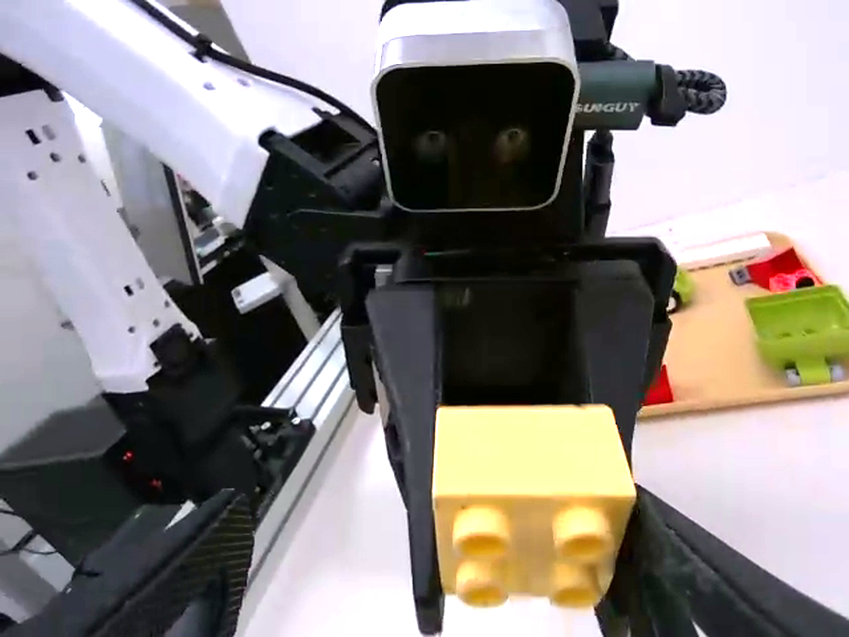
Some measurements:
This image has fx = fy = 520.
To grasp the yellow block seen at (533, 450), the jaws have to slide right.
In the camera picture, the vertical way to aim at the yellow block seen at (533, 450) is up.
